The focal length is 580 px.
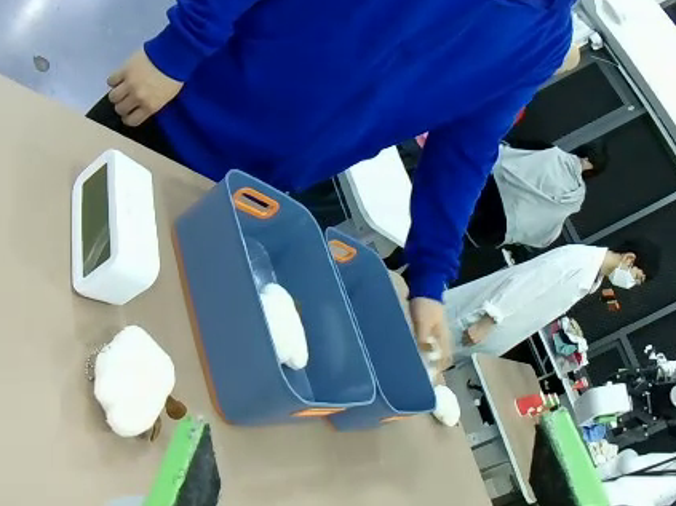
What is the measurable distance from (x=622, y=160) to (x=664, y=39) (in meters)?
1.12

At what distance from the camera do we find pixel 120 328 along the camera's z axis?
20.23 inches

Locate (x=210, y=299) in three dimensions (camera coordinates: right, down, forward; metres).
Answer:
(-0.134, 0.048, 0.596)

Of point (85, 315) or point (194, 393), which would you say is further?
point (194, 393)

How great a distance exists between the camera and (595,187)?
14.581 ft

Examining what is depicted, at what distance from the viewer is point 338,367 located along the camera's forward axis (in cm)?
72.2

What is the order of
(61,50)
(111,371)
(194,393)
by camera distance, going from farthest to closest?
(61,50)
(194,393)
(111,371)

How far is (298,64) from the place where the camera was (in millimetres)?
693

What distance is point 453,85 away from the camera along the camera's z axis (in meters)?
0.75

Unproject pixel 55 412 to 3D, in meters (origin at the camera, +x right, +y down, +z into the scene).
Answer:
(-0.221, 0.121, 0.403)

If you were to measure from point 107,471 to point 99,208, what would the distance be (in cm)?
22.8

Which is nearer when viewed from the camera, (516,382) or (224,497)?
(224,497)

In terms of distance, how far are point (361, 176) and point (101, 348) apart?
3.583ft

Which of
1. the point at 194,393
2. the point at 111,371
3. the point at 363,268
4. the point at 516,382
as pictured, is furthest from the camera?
the point at 516,382

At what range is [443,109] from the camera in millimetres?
794

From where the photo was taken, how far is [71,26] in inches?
77.09

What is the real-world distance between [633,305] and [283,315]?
4.34m

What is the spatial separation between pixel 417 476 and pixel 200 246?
0.54 meters

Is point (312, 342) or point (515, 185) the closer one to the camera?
point (312, 342)

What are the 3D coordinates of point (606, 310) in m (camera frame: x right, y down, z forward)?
(2.201, 0.464, 4.400)

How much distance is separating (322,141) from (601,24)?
4457 millimetres

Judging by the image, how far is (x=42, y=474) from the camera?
0.36 metres

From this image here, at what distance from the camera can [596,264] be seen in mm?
2315
